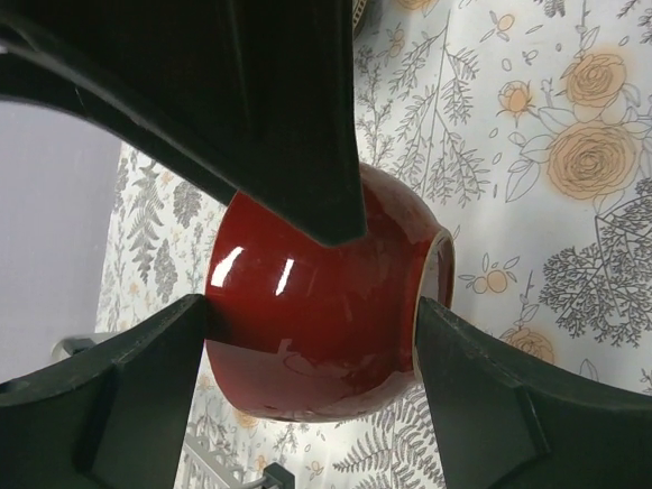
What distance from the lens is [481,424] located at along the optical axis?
0.091 meters

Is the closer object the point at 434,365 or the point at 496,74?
the point at 434,365

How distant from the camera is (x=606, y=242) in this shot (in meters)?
0.217

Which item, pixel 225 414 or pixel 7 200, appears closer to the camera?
pixel 225 414

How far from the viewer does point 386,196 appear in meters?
0.154

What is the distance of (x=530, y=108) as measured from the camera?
247 mm

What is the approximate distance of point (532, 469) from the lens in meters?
0.070

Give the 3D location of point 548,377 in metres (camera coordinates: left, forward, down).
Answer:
(-0.041, 0.081, 0.025)

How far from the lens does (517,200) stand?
24.7cm

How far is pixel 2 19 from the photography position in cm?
6.7

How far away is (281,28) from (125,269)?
0.564 metres

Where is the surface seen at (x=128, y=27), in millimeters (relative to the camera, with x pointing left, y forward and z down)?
(35, 77, -39)

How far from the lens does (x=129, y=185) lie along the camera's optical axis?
0.590 meters

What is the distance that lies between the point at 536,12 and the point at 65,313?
2.233ft

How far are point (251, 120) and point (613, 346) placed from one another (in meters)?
0.208

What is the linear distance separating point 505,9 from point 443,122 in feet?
0.232

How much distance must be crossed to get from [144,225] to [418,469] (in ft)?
1.423

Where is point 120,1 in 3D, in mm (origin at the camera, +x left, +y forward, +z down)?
(36, 76, -43)

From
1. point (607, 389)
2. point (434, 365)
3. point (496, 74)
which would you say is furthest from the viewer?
point (496, 74)

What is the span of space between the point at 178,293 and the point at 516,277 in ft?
1.188

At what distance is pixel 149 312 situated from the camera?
0.527m

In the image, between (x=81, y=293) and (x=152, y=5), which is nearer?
(x=152, y=5)

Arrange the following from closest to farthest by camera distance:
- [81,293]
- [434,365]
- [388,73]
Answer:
[434,365]
[388,73]
[81,293]
